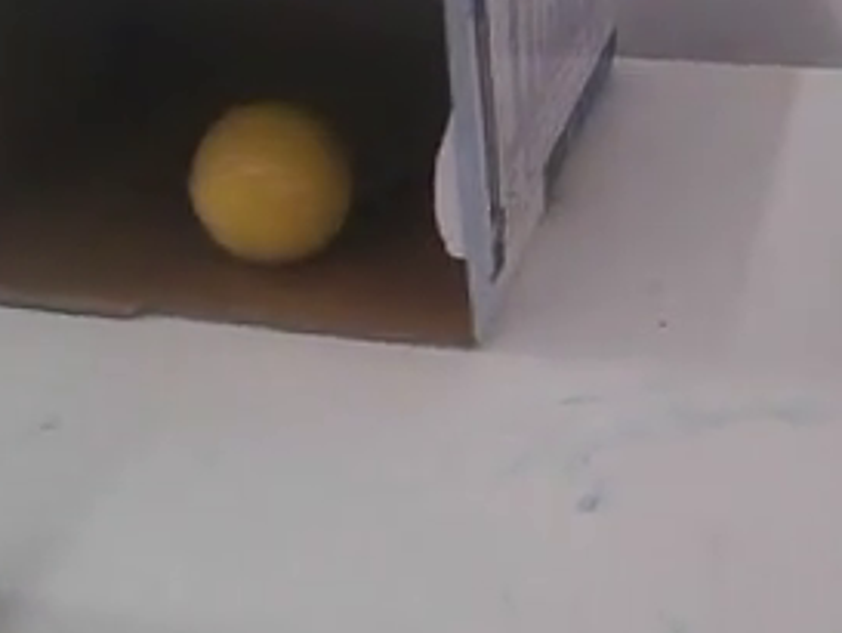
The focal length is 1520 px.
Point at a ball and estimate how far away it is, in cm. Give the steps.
Pixel: (269, 174)
Edge pixels: (189, 183), (350, 183)
Apparent size = 350 - 189 = 161 px
Physical size ≈ 6.0 cm
Depth = focal length * physical size / apparent size = 1520 * 6.0 / 161 = 56.6 cm
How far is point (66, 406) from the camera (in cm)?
52.5
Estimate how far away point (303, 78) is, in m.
0.712
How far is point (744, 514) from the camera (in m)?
0.454
